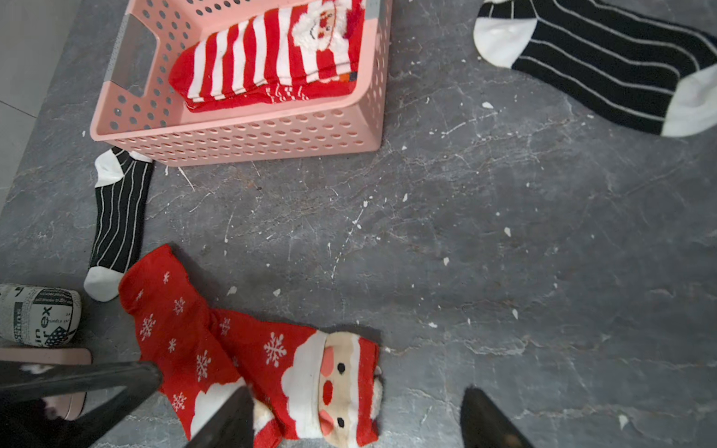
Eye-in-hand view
### Give the 3D distance separating pixel column 522, row 399 and pixel column 379, row 197. In m, please. Just the number.
0.178

### Next: pixel column 245, row 146 or pixel column 605, row 87, which is closer to the camera?
pixel column 605, row 87

### Which is closer: pixel column 341, row 133, pixel column 140, row 417?
pixel column 341, row 133

